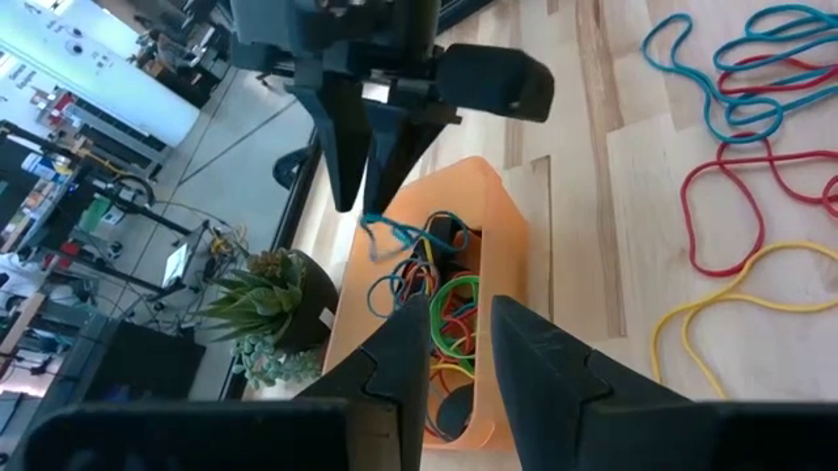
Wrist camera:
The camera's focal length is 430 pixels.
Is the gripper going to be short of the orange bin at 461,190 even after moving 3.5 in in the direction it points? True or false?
True

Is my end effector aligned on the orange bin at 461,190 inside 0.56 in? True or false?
False

